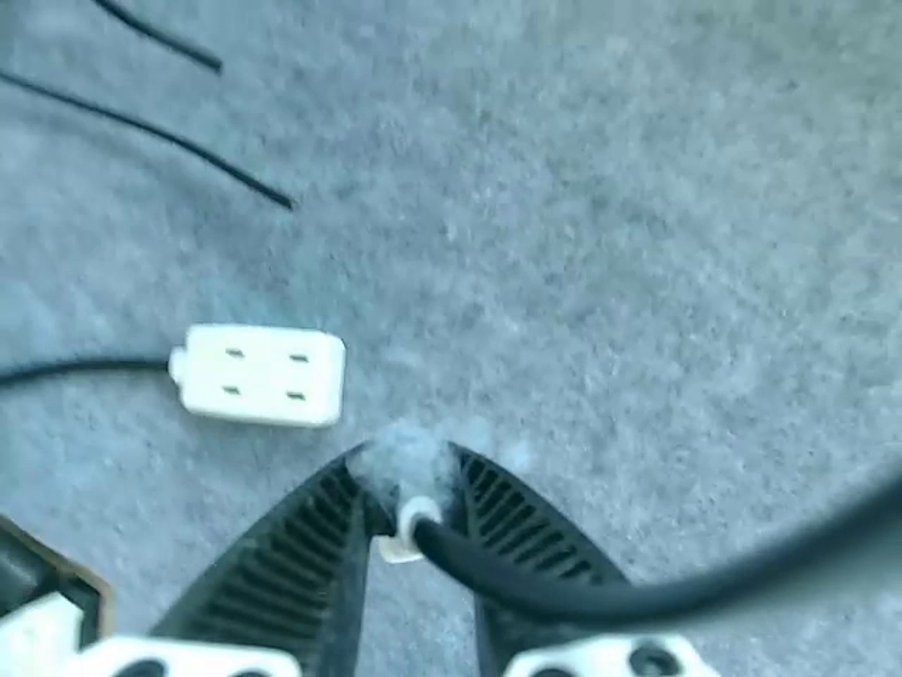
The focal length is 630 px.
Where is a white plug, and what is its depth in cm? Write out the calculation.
Location: (240, 373)
Endpoints: (169, 367), (343, 381)
Span in pixels = sqrt((343 - 169)^2 + (381 - 367)^2) = 175 px
Actual span ≈ 5.8 cm
Depth = focal length * actual span / span in pixels = 630 * 5.8 / 175 = 20.9 cm
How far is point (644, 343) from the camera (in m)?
0.22
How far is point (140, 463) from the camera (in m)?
0.22
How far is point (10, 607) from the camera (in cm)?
21.2
